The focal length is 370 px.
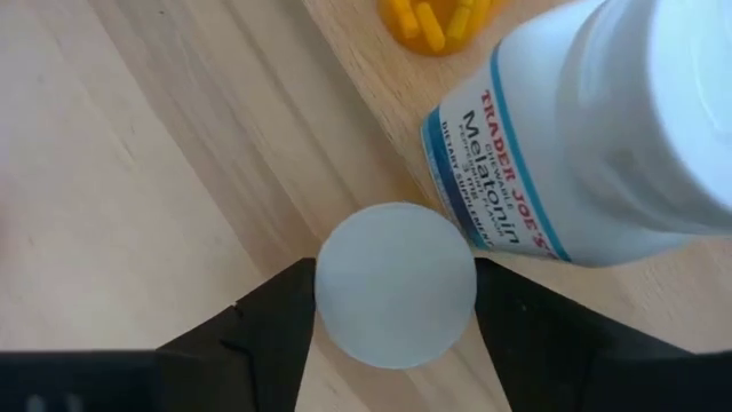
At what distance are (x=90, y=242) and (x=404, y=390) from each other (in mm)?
146

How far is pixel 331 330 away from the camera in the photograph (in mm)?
99

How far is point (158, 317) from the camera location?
153 millimetres

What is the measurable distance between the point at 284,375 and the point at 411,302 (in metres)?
0.04

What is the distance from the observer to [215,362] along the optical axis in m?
0.05

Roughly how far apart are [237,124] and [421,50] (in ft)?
0.28

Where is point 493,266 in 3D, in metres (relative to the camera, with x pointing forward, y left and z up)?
(0.098, -0.034, -0.015)

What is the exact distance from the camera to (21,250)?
14.8 centimetres

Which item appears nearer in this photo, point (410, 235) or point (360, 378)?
point (410, 235)

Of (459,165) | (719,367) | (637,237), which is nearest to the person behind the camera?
(719,367)

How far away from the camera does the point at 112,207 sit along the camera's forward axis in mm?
153

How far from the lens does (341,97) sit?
16.5 cm

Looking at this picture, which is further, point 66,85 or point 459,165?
point 66,85

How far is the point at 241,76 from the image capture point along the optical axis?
161 millimetres

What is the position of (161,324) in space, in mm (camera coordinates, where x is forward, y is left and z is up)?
(153, 84, -48)

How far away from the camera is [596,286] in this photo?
0.425ft

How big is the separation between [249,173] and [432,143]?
85 millimetres

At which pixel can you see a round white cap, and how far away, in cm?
(397, 283), 9.9 cm
